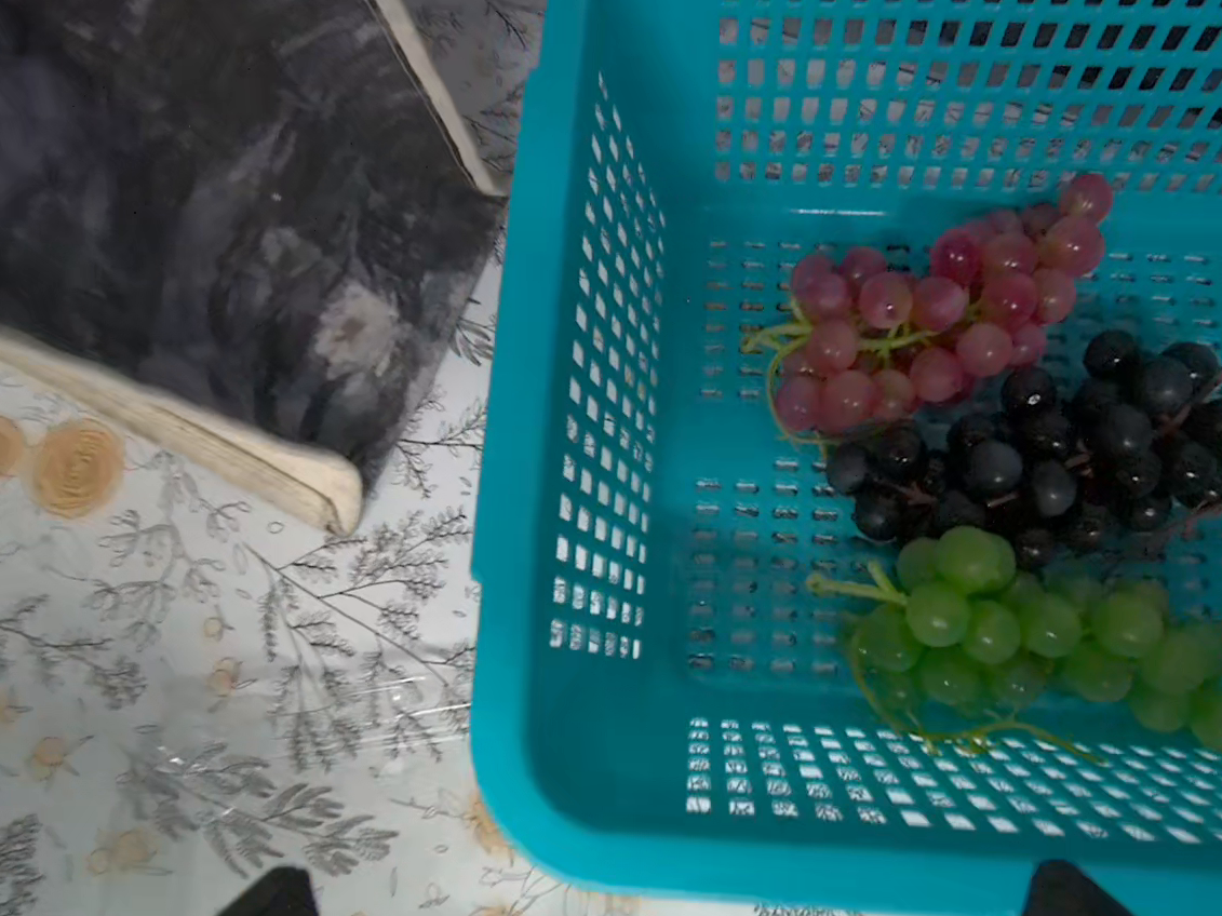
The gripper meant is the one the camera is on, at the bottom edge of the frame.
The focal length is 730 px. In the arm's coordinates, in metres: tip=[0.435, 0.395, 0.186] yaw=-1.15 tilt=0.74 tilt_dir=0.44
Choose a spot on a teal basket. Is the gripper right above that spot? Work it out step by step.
Teal basket: pixel (735, 849)
Spot straight below the gripper: (670, 825)
Offset right in the image ≈ 0.015 m
Offset up in the image ≈ -0.004 m
Image right, in the arm's axes = (cos(yaw), sin(yaw)) = (cos(-1.15), sin(-1.15)) = (0.408, -0.913)
Image up, in the arm's axes = (-sin(yaw), cos(yaw)) = (0.913, 0.408)
Move = offset right · image right + offset up · image up = 0.015 · (0.408, -0.913) + (-0.004) · (0.913, 0.408) = (0.002, -0.015) m
Goal = tip + move = (0.435, 0.395) + (0.002, -0.015) = (0.437, 0.380) m
Length of the move = √(0.002² + (-0.015)²) = 0.015 m
Lined up (within 0.02 m)? 0.015 < 0.02, so yes
